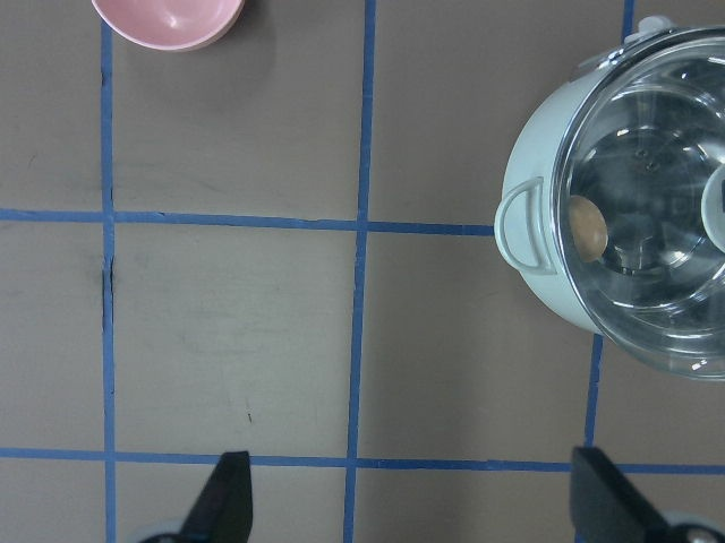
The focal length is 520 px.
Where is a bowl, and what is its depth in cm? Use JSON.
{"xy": [164, 25], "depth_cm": 46.9}
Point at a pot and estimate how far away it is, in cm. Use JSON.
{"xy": [610, 223], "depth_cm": 47.4}
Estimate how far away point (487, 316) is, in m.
0.517
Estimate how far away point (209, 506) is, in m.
0.117
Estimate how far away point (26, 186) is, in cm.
49.1
